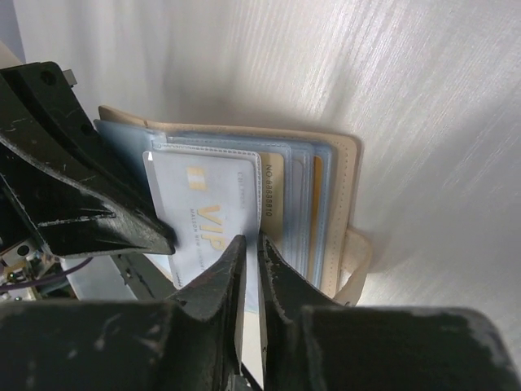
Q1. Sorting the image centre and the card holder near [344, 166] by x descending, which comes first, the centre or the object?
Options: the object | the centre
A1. the object

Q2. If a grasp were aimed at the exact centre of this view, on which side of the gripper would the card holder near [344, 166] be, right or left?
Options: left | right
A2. right

